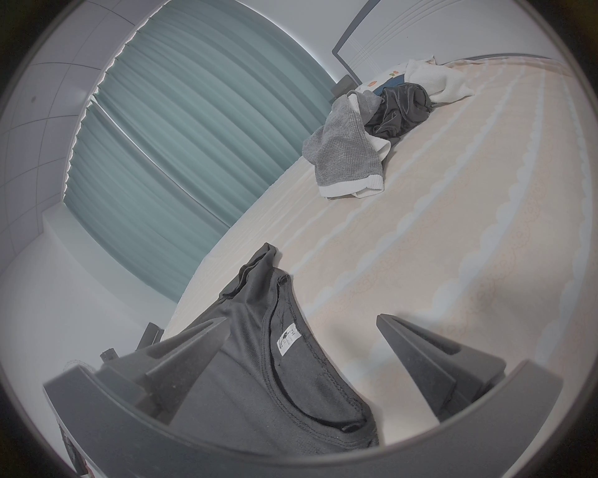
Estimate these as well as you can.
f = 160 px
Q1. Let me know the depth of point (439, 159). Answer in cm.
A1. 15.0 cm.

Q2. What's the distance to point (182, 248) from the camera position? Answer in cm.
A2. 164.8 cm.

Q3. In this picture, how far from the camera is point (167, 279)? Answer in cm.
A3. 183.2 cm.

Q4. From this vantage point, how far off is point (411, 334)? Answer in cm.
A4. 6.3 cm.

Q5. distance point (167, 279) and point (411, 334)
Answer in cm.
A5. 263.4 cm.

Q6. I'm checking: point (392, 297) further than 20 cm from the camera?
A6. No.

